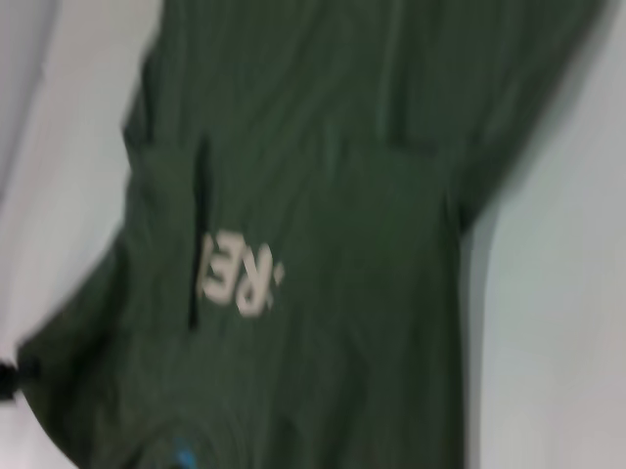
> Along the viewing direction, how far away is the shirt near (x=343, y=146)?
~0.400 meters.
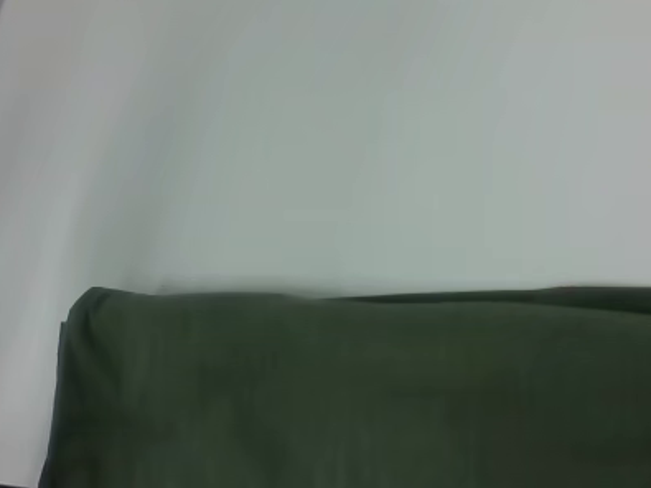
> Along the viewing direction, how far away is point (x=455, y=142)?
~0.390 meters.
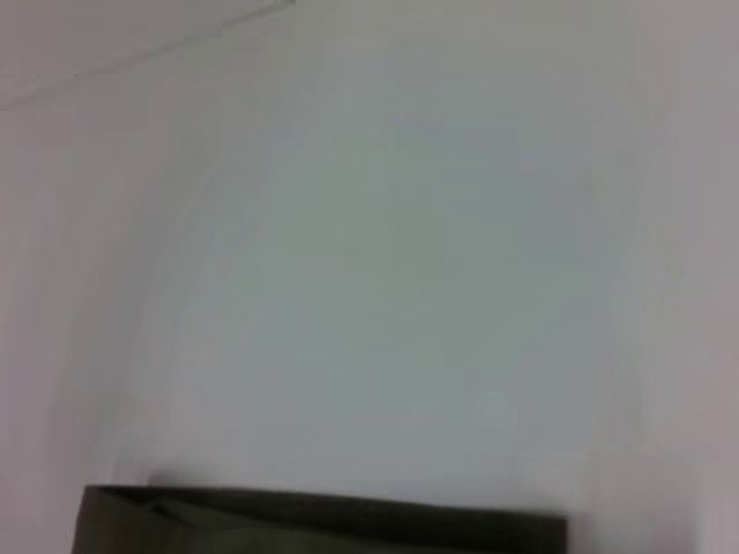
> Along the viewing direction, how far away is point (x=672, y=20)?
~0.274 meters.
